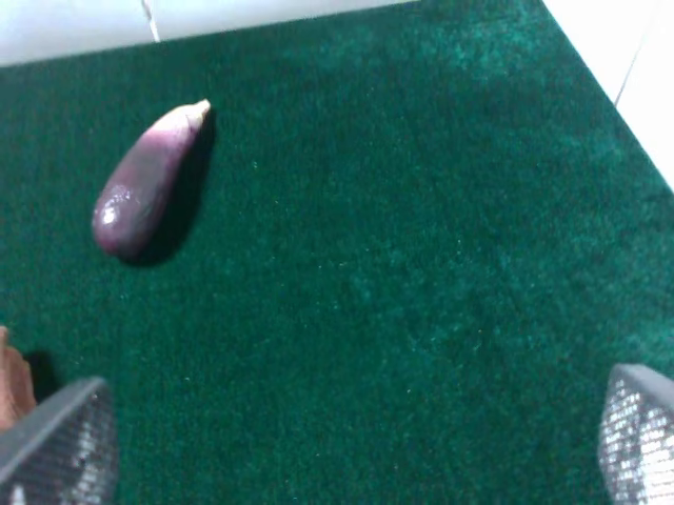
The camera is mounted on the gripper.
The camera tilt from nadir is 36 deg.
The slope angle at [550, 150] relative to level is 0 deg.
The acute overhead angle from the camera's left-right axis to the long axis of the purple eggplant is 77 deg.
